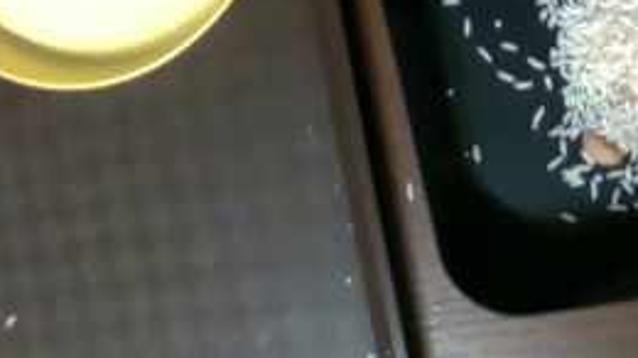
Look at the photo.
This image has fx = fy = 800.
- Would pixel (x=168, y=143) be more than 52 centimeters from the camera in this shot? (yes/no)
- no
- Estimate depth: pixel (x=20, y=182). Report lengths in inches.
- 14.0 inches
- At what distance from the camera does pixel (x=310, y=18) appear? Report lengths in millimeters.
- 308 millimeters
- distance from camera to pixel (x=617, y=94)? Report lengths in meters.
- 0.280 meters
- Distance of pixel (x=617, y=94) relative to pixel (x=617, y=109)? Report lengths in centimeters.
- 0.5 centimeters
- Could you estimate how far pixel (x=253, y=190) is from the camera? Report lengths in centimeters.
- 32.4 centimeters
